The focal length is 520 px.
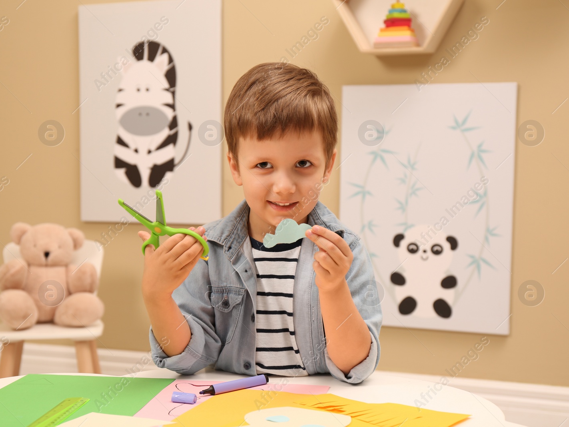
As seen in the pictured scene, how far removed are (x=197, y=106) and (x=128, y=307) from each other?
0.88 meters

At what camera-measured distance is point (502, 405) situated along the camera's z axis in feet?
6.03

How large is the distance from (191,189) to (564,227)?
1.36 metres

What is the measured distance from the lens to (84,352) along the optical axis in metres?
1.80

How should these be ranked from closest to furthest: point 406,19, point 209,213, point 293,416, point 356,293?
1. point 293,416
2. point 356,293
3. point 406,19
4. point 209,213

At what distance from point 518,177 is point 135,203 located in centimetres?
145

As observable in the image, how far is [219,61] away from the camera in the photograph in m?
1.99

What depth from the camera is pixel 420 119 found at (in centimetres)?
184

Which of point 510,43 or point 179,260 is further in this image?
point 510,43

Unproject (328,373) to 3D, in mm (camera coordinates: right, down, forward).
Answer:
(75, 273, 886)

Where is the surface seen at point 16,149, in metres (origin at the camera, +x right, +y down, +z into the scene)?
(-1.15, -0.27, 2.25)

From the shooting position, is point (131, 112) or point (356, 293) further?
point (131, 112)

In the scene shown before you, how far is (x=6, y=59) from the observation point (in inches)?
87.9

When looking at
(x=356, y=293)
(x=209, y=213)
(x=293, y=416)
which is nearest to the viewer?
(x=293, y=416)

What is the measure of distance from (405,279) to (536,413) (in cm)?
65

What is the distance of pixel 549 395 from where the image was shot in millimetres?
1789

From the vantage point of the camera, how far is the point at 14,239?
195cm

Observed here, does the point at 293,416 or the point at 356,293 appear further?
the point at 356,293

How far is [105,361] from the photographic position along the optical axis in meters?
2.19

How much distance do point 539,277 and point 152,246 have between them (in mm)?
1467

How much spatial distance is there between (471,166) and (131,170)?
1.30 m

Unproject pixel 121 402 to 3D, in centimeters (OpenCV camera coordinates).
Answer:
(-22, 26, 71)

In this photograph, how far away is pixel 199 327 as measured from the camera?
87 cm
